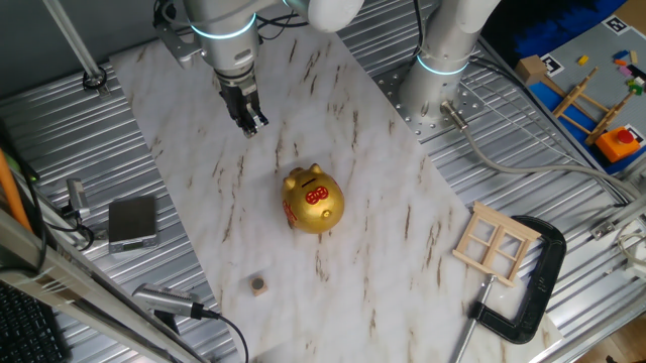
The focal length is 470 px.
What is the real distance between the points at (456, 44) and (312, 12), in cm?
48.4
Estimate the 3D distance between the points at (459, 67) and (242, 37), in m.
0.571
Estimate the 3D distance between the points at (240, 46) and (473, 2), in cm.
46.3
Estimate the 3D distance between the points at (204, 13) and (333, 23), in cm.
17.9
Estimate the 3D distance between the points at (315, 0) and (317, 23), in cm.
3.4
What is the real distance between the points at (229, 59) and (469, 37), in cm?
53.8
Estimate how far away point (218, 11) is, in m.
0.638
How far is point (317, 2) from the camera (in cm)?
60.9
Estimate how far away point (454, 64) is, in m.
1.050
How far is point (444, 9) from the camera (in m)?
0.945
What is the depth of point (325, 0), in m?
0.605
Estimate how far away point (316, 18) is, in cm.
62.8
